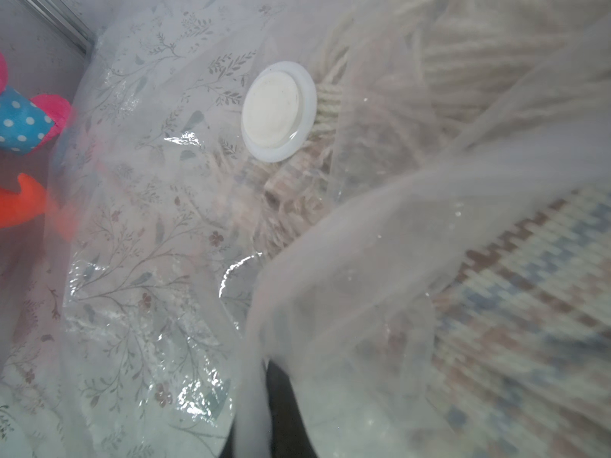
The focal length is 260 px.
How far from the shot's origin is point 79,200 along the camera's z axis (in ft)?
0.945

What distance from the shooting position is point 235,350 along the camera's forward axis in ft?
0.617

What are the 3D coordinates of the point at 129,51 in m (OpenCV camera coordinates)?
(-0.256, -0.243, 0.342)

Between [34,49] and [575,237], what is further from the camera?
[34,49]

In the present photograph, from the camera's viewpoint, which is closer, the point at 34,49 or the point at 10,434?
the point at 10,434

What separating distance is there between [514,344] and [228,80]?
0.296m

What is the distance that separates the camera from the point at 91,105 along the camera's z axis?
33.6 centimetres

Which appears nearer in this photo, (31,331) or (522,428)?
(522,428)

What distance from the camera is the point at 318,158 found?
0.186 metres

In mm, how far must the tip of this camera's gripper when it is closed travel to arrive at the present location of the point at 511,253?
109

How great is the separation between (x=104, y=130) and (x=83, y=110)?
2.93 inches

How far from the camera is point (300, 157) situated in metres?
0.197

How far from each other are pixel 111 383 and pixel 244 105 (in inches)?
10.39

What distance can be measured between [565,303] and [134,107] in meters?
0.412

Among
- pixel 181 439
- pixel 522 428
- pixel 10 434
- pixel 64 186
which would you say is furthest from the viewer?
pixel 64 186

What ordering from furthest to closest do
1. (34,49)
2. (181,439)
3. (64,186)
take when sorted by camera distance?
(34,49)
(64,186)
(181,439)

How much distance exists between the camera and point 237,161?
0.234m

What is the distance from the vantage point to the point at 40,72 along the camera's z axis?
13.64 inches

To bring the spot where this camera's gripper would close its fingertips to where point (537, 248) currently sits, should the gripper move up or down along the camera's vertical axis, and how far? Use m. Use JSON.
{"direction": "up", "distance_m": 0.042}

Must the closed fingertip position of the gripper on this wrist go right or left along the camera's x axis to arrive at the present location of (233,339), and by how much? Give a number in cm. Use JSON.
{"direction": "left", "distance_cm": 4.4}

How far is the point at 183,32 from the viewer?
31.3 cm

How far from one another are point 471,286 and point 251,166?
0.177 m

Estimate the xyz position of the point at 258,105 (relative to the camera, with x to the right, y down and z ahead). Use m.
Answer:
(-0.042, -0.100, 0.217)

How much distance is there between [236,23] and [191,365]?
0.336m

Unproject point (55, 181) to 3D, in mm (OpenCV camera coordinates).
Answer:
(-345, -62, 312)

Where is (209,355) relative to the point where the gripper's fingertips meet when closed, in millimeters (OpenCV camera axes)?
(-65, 43, 99)

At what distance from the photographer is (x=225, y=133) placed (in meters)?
0.248
